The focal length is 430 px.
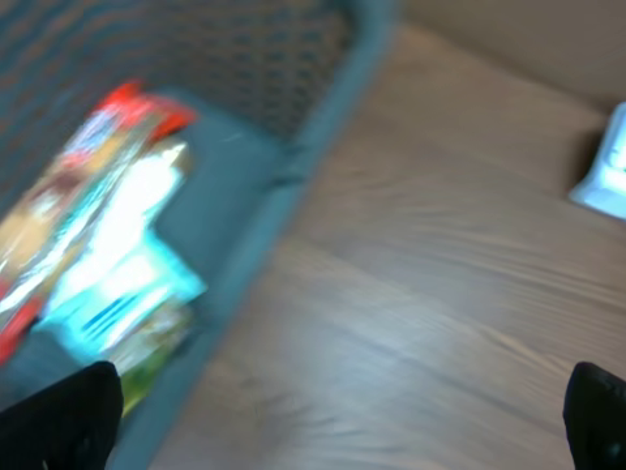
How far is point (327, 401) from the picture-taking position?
462 millimetres

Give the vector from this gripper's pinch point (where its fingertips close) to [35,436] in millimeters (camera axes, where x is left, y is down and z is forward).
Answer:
(51, 0, -21)

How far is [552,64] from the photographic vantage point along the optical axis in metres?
0.581

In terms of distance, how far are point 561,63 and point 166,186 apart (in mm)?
549

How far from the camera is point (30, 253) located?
16.19 inches

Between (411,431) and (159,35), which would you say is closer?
(159,35)

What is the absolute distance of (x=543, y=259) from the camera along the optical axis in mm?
525

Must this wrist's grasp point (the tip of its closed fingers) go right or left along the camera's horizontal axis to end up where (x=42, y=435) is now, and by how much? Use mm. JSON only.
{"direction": "left", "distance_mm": 51}

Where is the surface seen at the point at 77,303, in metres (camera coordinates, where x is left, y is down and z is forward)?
(0.225, 0.066, 0.416)

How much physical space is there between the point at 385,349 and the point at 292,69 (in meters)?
0.313

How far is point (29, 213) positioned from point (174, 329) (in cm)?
17.9

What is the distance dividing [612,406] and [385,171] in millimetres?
490

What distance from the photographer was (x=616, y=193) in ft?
1.671

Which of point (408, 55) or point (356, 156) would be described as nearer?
point (356, 156)

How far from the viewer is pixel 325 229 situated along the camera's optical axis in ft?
1.700

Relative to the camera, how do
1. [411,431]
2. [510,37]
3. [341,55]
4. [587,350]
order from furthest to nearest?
[510,37]
[587,350]
[411,431]
[341,55]

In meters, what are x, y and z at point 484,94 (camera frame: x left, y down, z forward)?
(-0.245, -0.200, 0.591)

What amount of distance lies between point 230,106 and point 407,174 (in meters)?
0.236

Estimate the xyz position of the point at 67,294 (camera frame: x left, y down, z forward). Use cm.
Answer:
(23.5, 5.7, 41.6)

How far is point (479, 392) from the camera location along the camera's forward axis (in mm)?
474

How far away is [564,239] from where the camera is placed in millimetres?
535

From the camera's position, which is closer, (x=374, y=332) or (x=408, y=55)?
(x=374, y=332)

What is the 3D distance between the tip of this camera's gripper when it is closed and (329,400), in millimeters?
396

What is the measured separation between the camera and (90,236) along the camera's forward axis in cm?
42.4

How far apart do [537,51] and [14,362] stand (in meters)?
0.727

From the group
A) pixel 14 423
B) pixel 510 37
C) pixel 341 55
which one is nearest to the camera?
pixel 14 423

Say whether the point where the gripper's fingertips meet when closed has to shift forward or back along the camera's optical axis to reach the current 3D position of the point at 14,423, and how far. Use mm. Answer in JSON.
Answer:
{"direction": "back", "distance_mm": 24}
